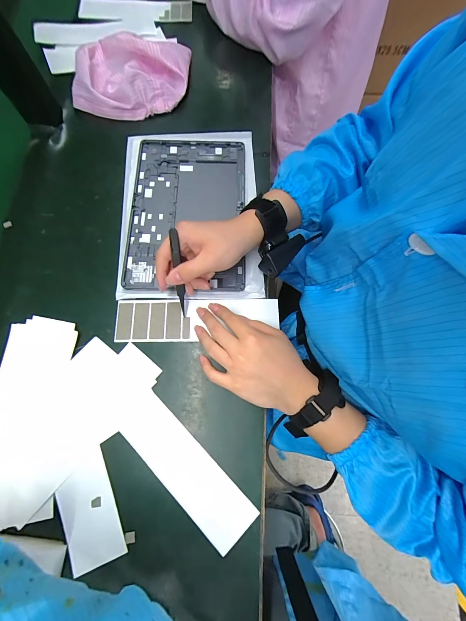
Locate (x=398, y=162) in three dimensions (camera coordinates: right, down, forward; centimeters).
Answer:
(14.0, -12.6, 22.4)

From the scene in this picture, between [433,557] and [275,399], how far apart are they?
20.3 cm

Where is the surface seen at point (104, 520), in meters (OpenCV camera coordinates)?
(-0.142, 0.233, 0.293)

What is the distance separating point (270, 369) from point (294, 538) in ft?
2.15

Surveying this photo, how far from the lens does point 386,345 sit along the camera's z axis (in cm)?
23.1

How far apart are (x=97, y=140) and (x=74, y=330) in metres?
0.32

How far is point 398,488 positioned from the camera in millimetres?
267

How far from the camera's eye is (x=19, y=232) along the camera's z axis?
0.39 meters

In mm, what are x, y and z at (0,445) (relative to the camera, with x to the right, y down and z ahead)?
(-272, 158, 309)

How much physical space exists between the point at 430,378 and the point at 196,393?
241 millimetres

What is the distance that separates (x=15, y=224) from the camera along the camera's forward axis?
395 millimetres

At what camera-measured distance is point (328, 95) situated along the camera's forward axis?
564mm

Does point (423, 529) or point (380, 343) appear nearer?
point (380, 343)

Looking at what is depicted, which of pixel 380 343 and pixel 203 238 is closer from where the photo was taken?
pixel 380 343

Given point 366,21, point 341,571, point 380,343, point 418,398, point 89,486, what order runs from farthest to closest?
point 366,21 → point 341,571 → point 89,486 → point 380,343 → point 418,398

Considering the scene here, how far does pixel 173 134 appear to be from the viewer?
0.44 meters

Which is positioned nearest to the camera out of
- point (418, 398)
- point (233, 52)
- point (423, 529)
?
point (418, 398)

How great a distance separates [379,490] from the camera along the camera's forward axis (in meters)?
0.27

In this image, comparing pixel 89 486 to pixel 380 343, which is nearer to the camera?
pixel 380 343

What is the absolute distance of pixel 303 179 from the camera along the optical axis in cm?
33.4

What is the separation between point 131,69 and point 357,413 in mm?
614

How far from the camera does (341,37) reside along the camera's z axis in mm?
482

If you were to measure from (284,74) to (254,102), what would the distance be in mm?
146
